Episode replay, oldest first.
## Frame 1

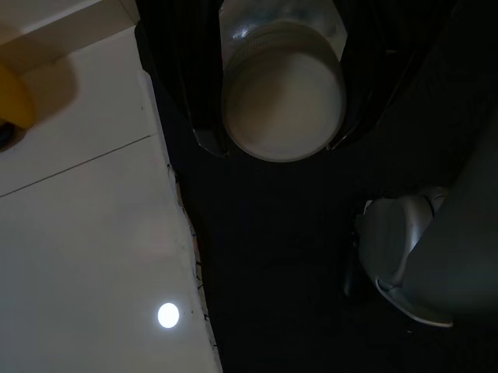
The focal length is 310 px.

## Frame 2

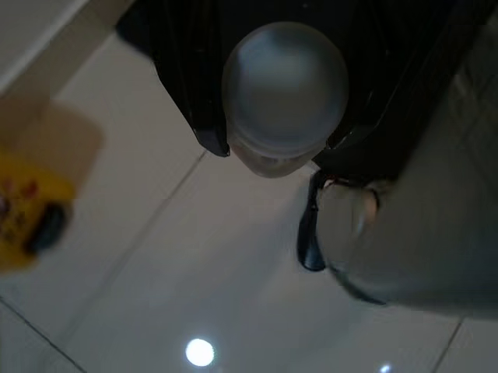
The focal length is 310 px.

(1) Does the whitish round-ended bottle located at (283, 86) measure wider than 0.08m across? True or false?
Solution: false
